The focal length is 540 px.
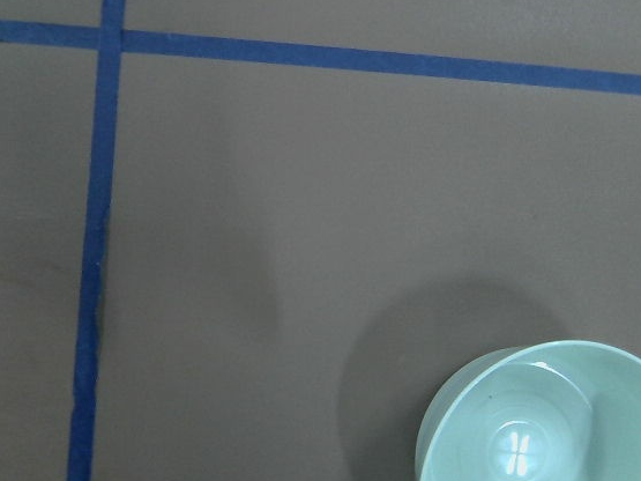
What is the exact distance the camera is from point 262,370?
0.796 ft

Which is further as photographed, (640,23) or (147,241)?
(640,23)

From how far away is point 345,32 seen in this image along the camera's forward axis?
9.71 inches

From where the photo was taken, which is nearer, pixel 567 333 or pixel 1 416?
pixel 1 416

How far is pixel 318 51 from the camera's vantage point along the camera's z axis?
245 mm

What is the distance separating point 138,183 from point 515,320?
7.27 inches

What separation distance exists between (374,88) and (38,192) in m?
0.157

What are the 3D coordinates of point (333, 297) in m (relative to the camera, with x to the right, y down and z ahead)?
(0.006, 0.026, 0.246)

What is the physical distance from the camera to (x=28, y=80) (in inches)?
9.20

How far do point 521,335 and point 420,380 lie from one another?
0.171 feet

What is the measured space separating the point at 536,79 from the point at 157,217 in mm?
188

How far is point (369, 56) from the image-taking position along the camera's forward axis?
0.247 meters

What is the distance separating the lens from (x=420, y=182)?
0.250 metres

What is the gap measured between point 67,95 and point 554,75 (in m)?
0.224

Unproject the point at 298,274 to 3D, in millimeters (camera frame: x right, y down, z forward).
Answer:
(-10, 15, 244)

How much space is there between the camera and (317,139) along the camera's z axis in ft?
0.804

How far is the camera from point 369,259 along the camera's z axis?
0.247 metres

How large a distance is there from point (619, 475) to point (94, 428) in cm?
23.4

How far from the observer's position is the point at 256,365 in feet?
0.795

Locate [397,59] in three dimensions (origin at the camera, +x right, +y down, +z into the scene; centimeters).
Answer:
(3.6, -8.4, 24.9)
